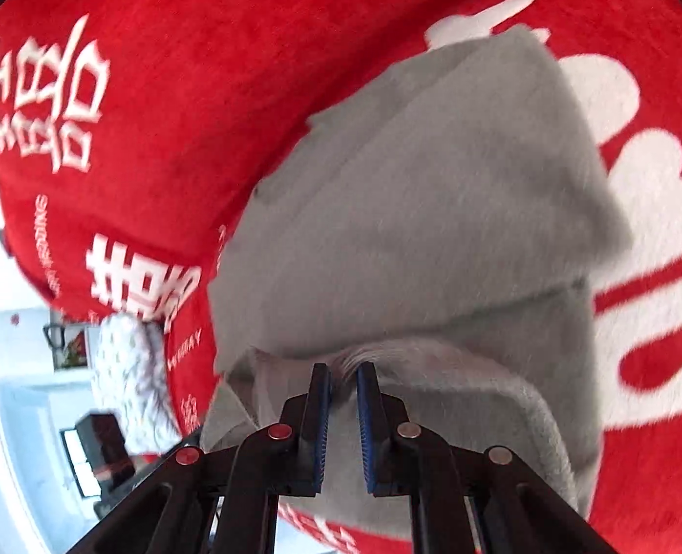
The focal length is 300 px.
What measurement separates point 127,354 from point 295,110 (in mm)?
839

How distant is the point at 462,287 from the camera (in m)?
0.14

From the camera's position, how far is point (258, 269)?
0.33 meters

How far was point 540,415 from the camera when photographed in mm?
96

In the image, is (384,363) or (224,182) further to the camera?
(224,182)

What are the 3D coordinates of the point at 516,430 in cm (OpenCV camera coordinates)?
(8.0, 6.8, 10.7)

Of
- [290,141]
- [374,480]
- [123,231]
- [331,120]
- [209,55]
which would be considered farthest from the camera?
[123,231]

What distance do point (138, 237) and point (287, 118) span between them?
1.274 ft

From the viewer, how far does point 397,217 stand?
18.3 cm

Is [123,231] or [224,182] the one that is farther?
[123,231]

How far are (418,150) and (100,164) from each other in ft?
1.29

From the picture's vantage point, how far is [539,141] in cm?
11.8

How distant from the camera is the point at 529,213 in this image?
0.12 m

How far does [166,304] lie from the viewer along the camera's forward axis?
2.421ft

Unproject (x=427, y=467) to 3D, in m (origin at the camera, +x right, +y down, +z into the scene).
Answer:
(0.021, 0.045, 0.059)

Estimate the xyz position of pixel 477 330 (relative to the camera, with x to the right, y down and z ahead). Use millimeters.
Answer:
(65, 25, 133)

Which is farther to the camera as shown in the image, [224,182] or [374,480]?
[224,182]

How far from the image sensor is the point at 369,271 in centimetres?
19.6

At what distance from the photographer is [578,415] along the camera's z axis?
88 mm

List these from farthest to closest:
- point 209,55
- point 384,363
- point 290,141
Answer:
1. point 290,141
2. point 209,55
3. point 384,363

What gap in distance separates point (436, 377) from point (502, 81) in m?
0.17

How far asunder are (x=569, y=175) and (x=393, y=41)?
0.629ft

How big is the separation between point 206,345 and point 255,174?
390mm
